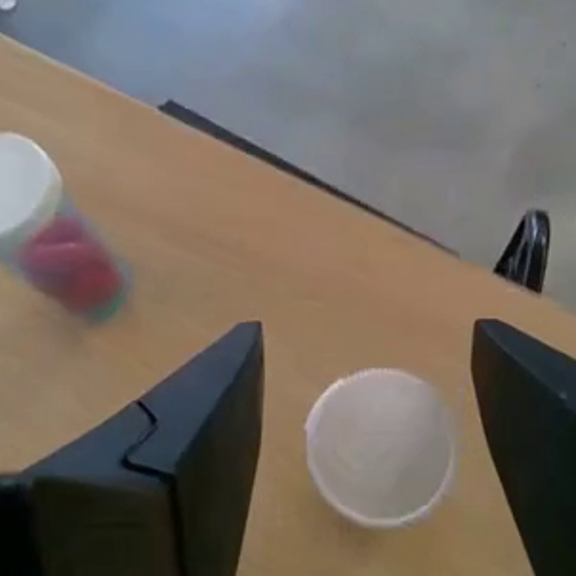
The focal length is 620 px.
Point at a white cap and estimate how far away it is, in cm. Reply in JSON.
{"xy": [380, 441], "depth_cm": 10.7}
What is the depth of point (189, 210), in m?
0.199
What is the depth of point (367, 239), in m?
0.191
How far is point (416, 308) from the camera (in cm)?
18.1
